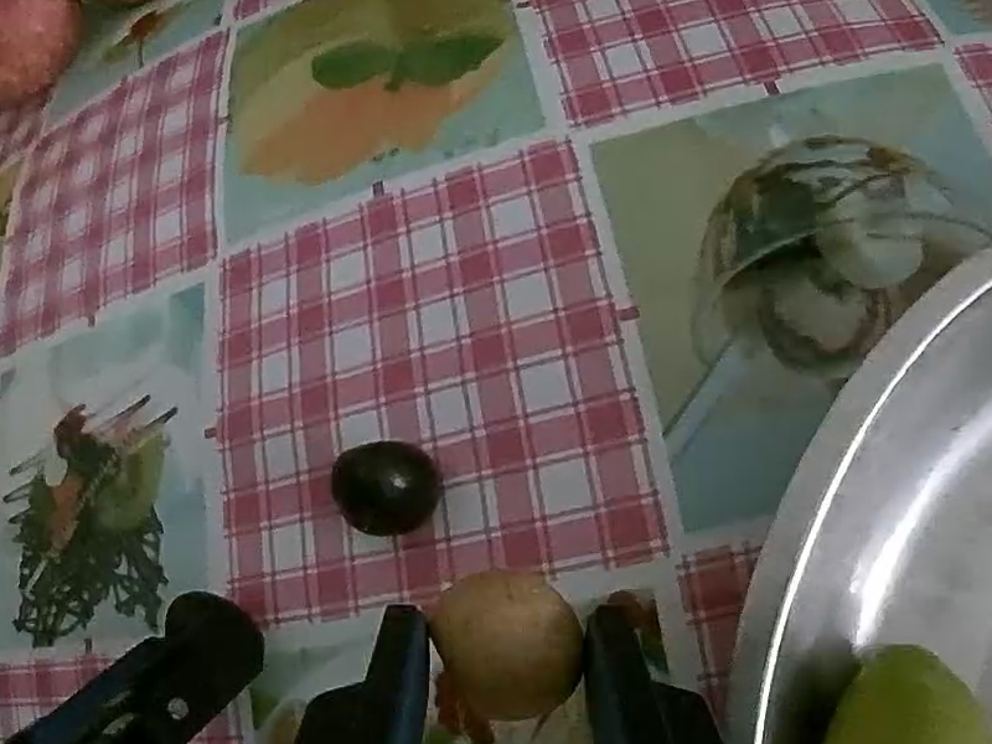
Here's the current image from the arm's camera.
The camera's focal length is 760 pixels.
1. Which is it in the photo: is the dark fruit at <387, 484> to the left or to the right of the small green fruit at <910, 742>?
left
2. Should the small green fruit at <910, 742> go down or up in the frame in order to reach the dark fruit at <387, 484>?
up
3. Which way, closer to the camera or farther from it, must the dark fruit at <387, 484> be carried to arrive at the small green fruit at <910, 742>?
closer
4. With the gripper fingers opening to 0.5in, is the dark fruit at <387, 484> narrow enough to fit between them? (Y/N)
N.
